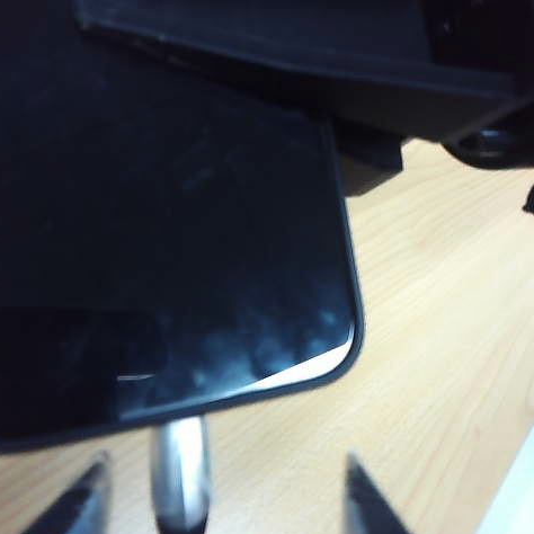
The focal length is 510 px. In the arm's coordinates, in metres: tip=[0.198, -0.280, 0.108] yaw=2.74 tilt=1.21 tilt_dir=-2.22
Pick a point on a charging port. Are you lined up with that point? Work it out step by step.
Charging port: pixel (168, 414)
Spot straight below the gripper: (221, 477)
Error right in the image ≈ -0.014 m
Error up in the image ≈ 0.007 m
Image right, in the arm's axes = (cos(yaw), sin(yaw)) = (cos(2.74), sin(2.74)) = (-0.920, 0.391)
Image up, in the arm's axes = (-sin(yaw), cos(yaw)) = (-0.391, -0.920)
Move = error right * image right + error up * image up = -0.014 * (-0.920, 0.391) + 0.007 * (-0.391, -0.920) = (0.010, -0.012) m
Goal = tip + move = (0.198, -0.280) + (0.010, -0.012) = (0.208, -0.292) m
Length of the move = sqrt(0.010^2 + (-0.012)^2) = 0.016 m
Lined up (within 0.02 m)? 0.016 < 0.02, so yes
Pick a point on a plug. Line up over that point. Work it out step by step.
Plug: pixel (183, 474)
Spot straight below the gripper: (221, 477)
Error right in the image ≈ -0.008 m
Error up in the image ≈ -0.001 m
Image right, in the arm's axes = (cos(yaw), sin(yaw)) = (cos(2.74), sin(2.74)) = (-0.920, 0.391)
Image up, in the arm's axes = (-sin(yaw), cos(yaw)) = (-0.391, -0.920)
Move = error right * image right + error up * image up = -0.008 * (-0.920, 0.391) + (-0.001) * (-0.391, -0.920) = (0.008, -0.002) m
Goal = tip + move = (0.198, -0.280) + (0.008, -0.002) = (0.206, -0.282) m
Length of the move = sqrt(0.008^2 + (-0.002)^2) = 0.008 m
Lined up before moving (within 0.02 m)? 0.008 < 0.02, so yes
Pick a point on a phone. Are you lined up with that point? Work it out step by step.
Phone: pixel (130, 214)
Spot straight below the gripper: (221, 477)
Error right in the image ≈ -0.031 m
Error up in the image ≈ 0.038 m
Image right, in the arm's axes = (cos(yaw), sin(yaw)) = (cos(2.74), sin(2.74)) = (-0.920, 0.391)
Image up, in the arm's axes = (-sin(yaw), cos(yaw)) = (-0.391, -0.920)
Move = error right * image right + error up * image up = -0.031 * (-0.920, 0.391) + 0.038 * (-0.391, -0.920) = (0.014, -0.047) m
Goal = tip + move = (0.198, -0.280) + (0.014, -0.047) = (0.212, -0.327) m
Length of the move = sqrt(0.014^2 + (-0.047)^2) = 0.049 m
Lined up (within 0.02 m)? 0.049 >= 0.02, so no
